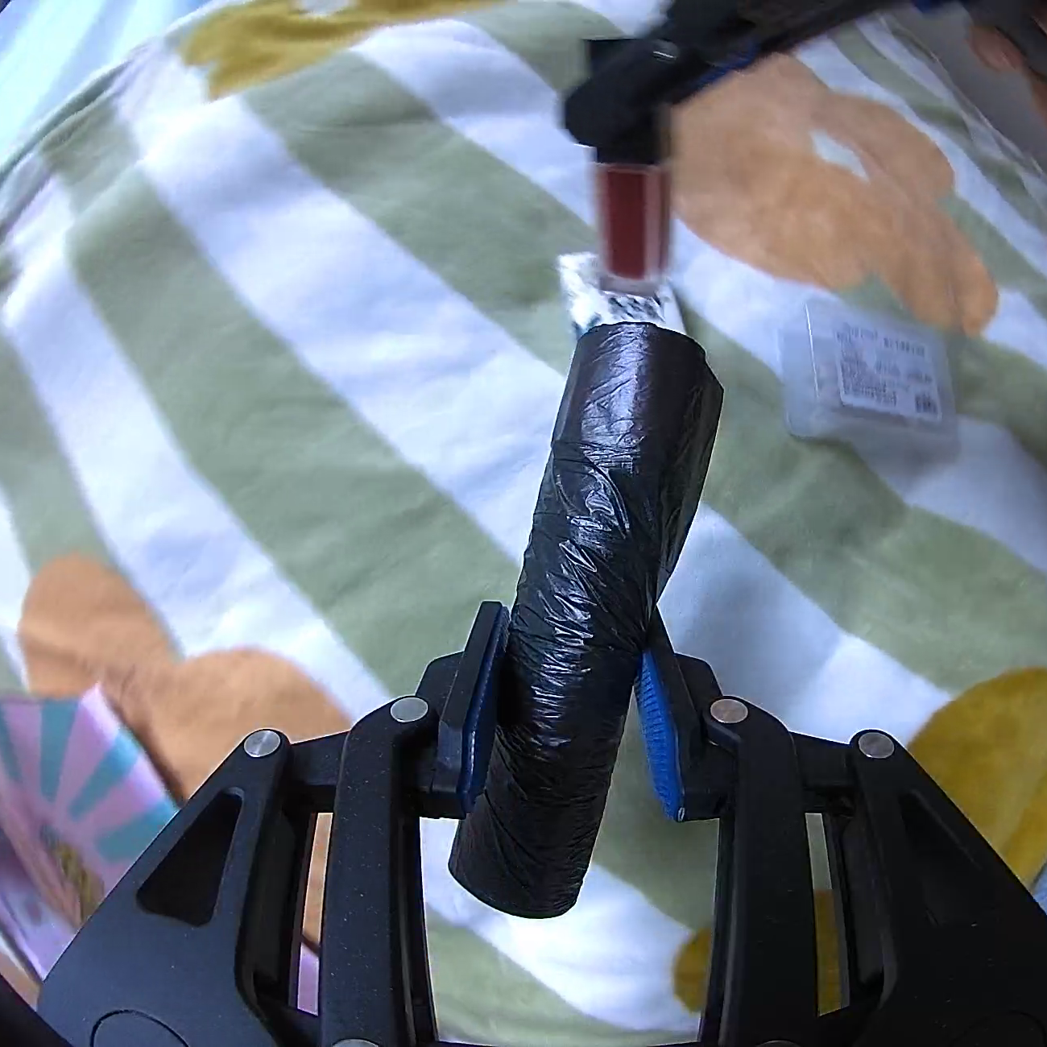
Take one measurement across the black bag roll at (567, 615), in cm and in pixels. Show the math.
True size ≈ 2.8 cm
Edge pixels: (514, 602), (645, 634)
Size in the image = sqrt((645 - 514)^2 + (634 - 602)^2) = 135 px
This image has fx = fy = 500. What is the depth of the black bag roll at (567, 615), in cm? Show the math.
Distance from the camera = focal length * true size / size in the image = 500 * 2.8 / 135 = 10.4 cm
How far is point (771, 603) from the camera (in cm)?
20.2
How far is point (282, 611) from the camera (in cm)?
18.5
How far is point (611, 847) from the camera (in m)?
0.18
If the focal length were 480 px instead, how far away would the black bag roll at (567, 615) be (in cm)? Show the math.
Distance from the camera = focal length * true size / size in the image = 480 * 2.8 / 135 = 10.0 cm
